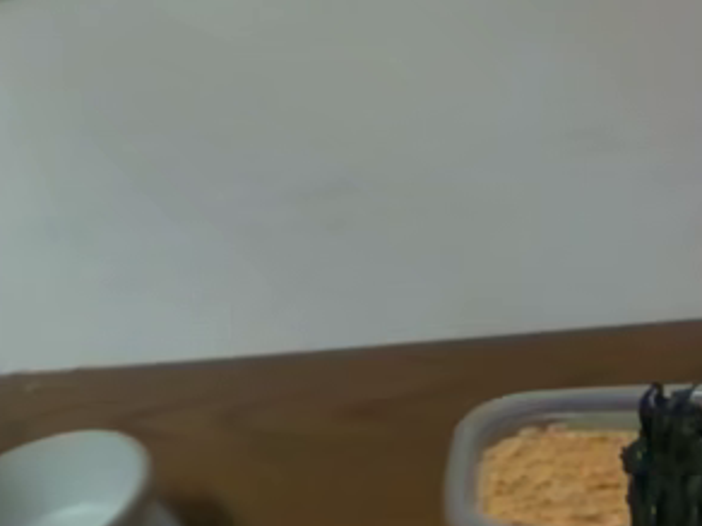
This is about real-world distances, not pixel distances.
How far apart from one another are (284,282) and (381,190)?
11.7 cm

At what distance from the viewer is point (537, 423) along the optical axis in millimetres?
418

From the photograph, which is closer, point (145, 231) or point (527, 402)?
point (527, 402)

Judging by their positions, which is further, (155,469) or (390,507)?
(155,469)

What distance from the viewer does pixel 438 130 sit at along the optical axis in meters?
0.61

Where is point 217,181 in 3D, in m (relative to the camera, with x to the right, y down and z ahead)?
(-0.114, -0.069, 0.651)

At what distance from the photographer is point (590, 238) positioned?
62.2 cm

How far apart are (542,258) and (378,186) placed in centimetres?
13.6

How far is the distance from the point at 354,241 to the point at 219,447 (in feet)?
0.65

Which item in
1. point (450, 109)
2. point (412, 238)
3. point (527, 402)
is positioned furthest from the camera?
point (412, 238)

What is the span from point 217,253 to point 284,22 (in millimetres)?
206

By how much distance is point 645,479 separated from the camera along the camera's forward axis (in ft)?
0.33

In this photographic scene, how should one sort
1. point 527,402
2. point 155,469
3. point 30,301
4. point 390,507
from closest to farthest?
point 527,402
point 390,507
point 155,469
point 30,301

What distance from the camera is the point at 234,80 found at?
61.8 centimetres

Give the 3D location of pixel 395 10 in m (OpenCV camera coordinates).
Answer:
(0.032, -0.187, 0.580)

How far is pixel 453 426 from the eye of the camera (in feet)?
1.80

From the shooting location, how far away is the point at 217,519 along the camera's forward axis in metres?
0.49

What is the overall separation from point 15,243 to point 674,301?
0.56m

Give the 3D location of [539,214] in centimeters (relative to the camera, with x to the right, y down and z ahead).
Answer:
(14.0, -3.8, 62.1)

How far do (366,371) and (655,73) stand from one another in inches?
11.92

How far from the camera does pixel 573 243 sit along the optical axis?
0.62 m

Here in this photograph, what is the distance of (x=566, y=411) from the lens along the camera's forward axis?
0.42m
